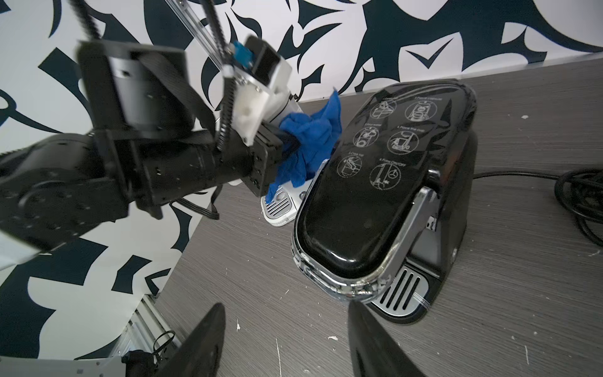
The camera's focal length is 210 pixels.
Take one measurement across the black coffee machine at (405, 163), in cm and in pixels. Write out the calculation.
Physical size ≈ 19.1 cm
Endpoints: (350, 299), (440, 80)
Apparent size = √((440 − 350)² + (299 − 80)²) = 237 px
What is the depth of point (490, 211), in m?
0.310
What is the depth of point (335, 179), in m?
0.187
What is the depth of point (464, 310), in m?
0.276
